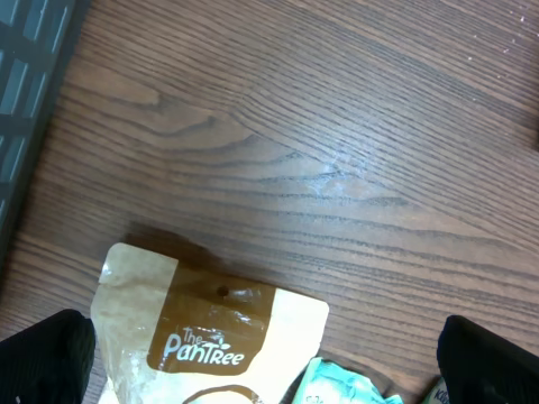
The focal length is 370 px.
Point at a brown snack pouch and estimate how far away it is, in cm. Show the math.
Position in the image: (209, 336)
Opposite edges: (91, 314), (298, 374)
Size in pixels = sqrt((298 - 91)^2 + (374 - 314)^2) = 216 px
Physical size: about 14.3 cm
Depth = focal length * physical size / size in pixels = 370 * 14.3 / 216 = 24.5 cm
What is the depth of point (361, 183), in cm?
25.7
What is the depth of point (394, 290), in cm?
26.7
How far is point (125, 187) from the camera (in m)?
0.25
